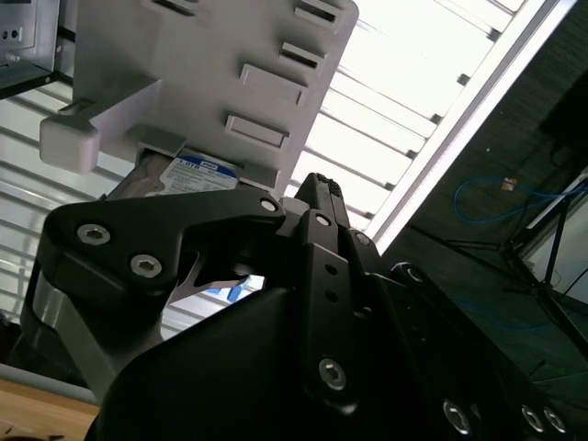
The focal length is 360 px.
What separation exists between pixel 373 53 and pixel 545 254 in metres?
1.229

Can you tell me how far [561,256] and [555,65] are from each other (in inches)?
24.43

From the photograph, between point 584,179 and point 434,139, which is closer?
point 434,139

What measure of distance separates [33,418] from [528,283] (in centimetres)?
136.1

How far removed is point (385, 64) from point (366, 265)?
258 millimetres

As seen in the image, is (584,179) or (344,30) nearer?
(344,30)

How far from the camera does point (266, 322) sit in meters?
0.078

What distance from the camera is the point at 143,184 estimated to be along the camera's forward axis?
278mm

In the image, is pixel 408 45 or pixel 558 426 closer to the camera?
pixel 558 426

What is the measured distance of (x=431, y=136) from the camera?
349 millimetres

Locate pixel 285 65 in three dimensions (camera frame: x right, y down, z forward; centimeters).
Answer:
(-0.7, -13.1, 31.1)

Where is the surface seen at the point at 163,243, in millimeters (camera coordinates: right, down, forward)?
(-29, 6, 83)

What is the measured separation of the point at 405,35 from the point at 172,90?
0.209 meters

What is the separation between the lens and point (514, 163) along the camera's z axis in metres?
1.228

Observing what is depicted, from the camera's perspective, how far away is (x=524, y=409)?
0.080 meters

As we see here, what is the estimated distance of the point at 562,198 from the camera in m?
1.027

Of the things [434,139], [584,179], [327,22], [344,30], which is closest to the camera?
[327,22]

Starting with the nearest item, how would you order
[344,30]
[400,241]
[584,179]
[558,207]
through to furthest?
[344,30], [584,179], [558,207], [400,241]

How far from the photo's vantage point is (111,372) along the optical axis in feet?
0.216

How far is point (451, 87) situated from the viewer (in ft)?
1.064

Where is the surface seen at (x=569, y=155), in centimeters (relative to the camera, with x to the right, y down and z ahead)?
(92.3, -21.0, 120.2)

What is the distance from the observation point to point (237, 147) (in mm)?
352

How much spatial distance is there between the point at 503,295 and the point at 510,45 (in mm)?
1463
